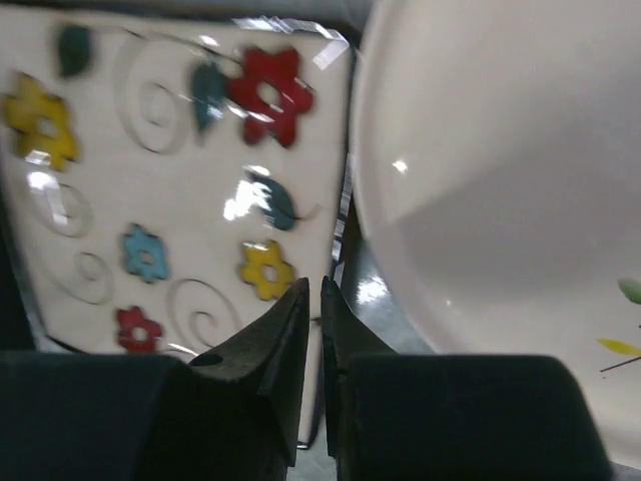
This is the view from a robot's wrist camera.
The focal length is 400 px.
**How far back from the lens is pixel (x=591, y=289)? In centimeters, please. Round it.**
14

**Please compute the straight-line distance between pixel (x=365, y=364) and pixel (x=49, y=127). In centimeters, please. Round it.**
24

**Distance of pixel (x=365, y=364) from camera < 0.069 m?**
yes

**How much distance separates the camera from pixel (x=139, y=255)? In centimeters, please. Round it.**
22

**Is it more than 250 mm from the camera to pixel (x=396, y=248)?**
no

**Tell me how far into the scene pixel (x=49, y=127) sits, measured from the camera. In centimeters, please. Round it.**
21

